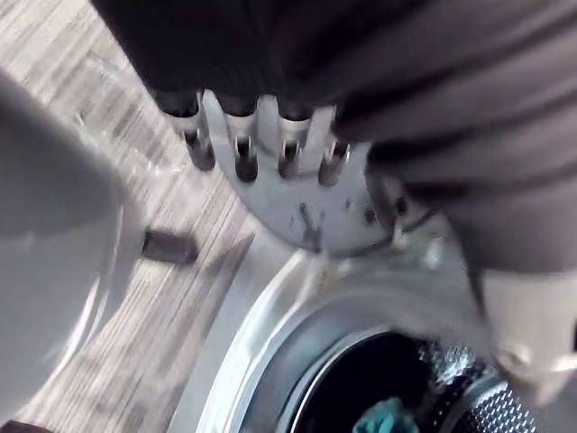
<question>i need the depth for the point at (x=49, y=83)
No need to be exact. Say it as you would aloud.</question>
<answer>forty-nine centimetres</answer>
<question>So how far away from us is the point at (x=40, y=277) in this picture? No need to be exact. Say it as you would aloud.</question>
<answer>nineteen centimetres</answer>
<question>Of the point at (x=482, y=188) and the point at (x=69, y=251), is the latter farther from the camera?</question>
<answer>yes</answer>
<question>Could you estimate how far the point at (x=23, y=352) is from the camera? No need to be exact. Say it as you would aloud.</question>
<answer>nineteen centimetres</answer>
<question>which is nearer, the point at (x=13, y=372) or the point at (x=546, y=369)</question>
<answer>the point at (x=546, y=369)</answer>
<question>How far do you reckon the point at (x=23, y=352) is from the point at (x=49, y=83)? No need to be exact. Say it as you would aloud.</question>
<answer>fifty-two centimetres</answer>
